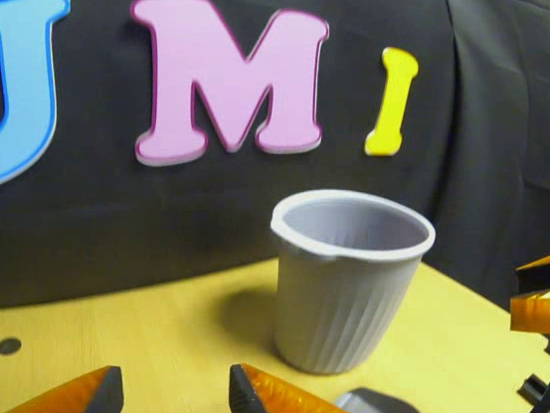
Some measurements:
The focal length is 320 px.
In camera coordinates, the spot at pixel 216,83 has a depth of 46.5 cm.
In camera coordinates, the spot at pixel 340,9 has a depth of 53.6 cm.
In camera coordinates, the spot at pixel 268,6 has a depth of 44.9 cm.
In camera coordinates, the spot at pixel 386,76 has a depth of 68.0 cm.
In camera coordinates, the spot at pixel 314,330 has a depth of 40.5 cm.
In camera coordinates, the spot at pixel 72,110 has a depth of 36.1 cm.
